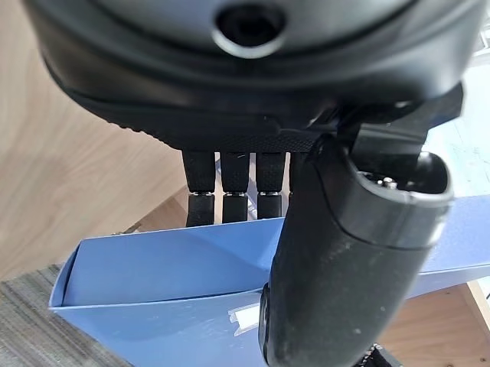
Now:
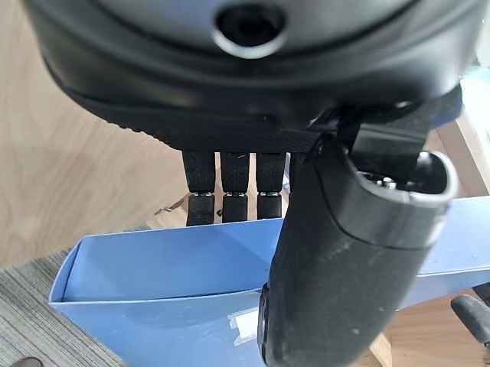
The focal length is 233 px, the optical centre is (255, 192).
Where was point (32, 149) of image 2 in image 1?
out of view
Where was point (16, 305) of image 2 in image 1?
out of view
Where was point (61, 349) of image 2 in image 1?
out of view
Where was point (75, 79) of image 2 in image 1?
on the gripper
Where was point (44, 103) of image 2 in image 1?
out of view
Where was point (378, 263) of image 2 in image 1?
on the gripper
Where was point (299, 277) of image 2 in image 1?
on the gripper
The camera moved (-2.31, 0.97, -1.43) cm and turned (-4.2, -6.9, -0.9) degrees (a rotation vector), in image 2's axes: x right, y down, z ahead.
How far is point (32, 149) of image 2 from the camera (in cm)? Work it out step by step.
Match in image 1: out of view, so can't triangulate
Depth by eye: about 19.2 cm
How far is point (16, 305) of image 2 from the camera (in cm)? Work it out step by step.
Match in image 1: out of view, so can't triangulate
Depth by eye: about 48.4 cm
